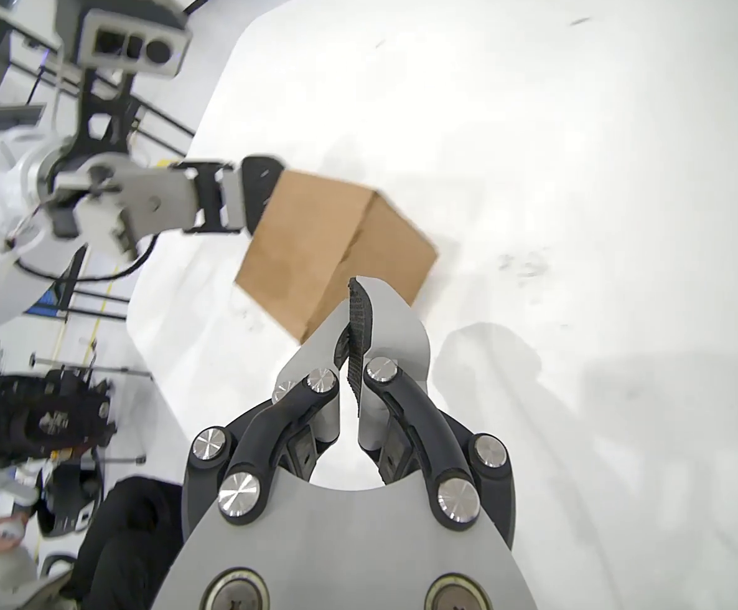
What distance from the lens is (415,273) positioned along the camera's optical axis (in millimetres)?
183

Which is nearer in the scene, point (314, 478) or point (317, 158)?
point (314, 478)

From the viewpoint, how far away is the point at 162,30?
0.148 metres

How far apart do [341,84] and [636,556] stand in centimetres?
40.2

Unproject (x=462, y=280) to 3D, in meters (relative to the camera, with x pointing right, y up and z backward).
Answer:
(0.056, 0.015, -0.181)

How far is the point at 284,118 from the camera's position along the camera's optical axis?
0.338 metres

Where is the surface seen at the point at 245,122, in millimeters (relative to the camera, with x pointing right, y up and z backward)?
(-177, 259, -394)

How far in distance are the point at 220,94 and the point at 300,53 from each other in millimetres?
214

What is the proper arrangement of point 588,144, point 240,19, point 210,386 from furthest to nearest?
1. point 240,19
2. point 210,386
3. point 588,144

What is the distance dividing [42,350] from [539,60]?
463.2 cm

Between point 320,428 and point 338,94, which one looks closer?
point 320,428

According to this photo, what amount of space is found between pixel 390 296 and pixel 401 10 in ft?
1.050

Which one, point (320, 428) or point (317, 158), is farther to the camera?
point (317, 158)

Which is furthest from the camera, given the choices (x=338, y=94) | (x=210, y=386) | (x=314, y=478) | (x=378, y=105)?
(x=210, y=386)

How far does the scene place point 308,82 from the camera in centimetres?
32.3

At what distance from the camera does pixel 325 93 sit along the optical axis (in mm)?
300

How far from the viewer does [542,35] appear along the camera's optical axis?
174 millimetres

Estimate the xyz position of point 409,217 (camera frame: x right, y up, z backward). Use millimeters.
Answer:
(28, 65, -213)

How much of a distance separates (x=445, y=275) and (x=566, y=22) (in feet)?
0.604

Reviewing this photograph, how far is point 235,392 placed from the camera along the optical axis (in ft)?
0.960

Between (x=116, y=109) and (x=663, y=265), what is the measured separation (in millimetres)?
343

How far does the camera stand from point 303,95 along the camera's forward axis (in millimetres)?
324

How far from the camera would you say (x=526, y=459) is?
0.480 feet
